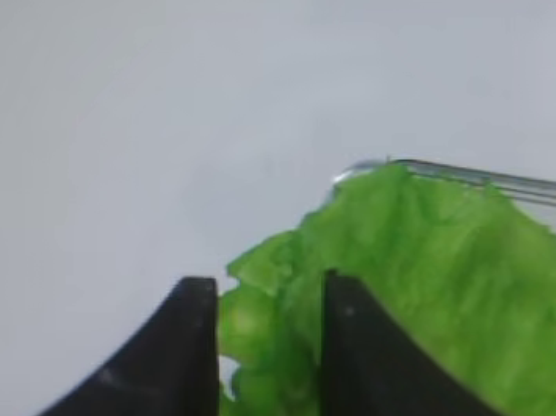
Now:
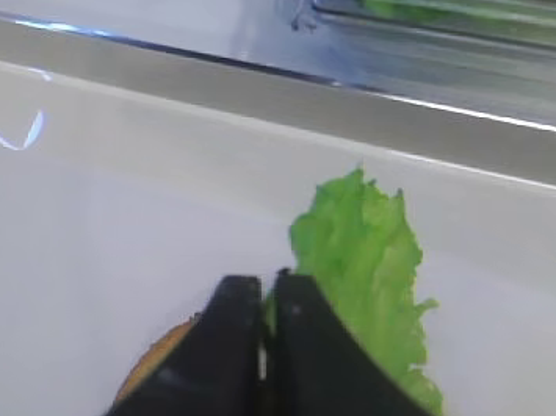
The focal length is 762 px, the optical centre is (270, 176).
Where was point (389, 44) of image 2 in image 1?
out of view
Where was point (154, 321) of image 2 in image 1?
out of view
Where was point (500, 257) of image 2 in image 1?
out of view
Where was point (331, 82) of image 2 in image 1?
out of view
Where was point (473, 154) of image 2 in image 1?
out of view
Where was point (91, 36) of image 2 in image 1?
out of view
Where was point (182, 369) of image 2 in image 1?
on the gripper
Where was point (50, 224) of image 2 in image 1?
out of view
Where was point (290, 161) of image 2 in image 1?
out of view
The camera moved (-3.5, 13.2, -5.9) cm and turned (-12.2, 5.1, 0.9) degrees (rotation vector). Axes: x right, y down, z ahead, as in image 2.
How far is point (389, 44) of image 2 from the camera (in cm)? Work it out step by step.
Match in image 1: out of view, so can't triangulate
Estimated depth ≈ 23.0 cm
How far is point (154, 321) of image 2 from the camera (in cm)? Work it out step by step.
Match in image 1: out of view, so can't triangulate
Estimated depth ≈ 25.6 cm
